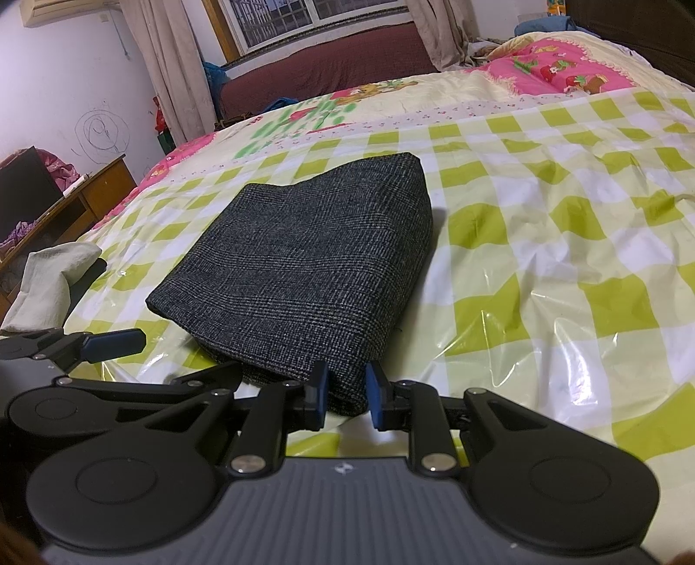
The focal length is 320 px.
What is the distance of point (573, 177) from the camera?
0.280 metres

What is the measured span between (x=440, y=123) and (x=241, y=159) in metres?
0.460

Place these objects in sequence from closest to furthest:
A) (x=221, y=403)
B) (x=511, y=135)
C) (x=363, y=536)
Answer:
(x=363, y=536)
(x=221, y=403)
(x=511, y=135)

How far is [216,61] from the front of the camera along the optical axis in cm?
194.3

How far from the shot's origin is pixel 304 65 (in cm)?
183.9

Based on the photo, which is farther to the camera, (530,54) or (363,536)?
(530,54)

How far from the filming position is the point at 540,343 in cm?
16.8

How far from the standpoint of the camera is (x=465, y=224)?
27.3cm

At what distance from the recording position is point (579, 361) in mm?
152

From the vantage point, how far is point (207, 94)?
198.2cm

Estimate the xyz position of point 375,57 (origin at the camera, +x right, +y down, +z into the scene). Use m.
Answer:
(0.208, -1.575, 1.725)

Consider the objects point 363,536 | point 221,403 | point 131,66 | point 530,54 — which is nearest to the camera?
point 363,536

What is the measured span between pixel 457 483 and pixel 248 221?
0.305 meters

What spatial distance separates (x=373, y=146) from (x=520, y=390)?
47.8cm

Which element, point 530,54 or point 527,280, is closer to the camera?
point 527,280

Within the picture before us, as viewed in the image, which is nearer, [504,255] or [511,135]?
[504,255]

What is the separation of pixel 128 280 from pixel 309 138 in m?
0.478

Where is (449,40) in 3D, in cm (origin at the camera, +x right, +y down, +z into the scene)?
(68.0, -163.5, 152.3)

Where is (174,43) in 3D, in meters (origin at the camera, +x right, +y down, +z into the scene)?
(-1.350, -1.984, 1.697)

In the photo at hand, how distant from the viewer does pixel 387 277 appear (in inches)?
8.05

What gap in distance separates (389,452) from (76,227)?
1.732m

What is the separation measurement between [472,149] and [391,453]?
1.408ft

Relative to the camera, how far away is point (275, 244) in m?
0.267
